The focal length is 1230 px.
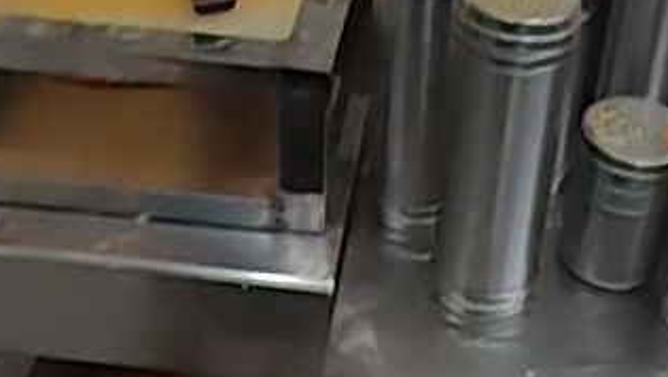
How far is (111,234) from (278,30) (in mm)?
165

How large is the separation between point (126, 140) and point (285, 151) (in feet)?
0.403

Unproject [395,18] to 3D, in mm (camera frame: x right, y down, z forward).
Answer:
(35, -97, 697)

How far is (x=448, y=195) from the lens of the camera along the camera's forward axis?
722mm

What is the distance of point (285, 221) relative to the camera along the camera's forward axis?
0.761 metres

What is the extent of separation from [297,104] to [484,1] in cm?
14.6

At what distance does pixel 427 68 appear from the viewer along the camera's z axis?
27.76 inches

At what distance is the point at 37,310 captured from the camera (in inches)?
31.10

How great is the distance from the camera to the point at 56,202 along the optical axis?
0.774 meters

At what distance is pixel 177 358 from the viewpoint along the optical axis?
2.683 ft

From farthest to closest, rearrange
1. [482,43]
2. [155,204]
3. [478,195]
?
[155,204]
[478,195]
[482,43]

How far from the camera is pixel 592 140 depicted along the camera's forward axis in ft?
2.274

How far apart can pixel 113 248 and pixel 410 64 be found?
8.30 inches

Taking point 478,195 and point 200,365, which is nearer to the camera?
point 478,195

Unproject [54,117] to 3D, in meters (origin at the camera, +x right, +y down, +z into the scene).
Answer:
(-0.184, -0.047, 0.809)

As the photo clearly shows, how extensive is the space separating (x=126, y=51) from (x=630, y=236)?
31.2cm

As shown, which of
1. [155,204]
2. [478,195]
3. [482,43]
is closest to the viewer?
[482,43]

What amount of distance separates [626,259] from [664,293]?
0.096 feet

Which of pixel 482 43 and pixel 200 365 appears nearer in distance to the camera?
pixel 482 43

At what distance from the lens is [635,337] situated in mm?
734

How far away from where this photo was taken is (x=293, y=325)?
0.758 m

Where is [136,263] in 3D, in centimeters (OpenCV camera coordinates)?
(-12.0, 4.6, 74.8)
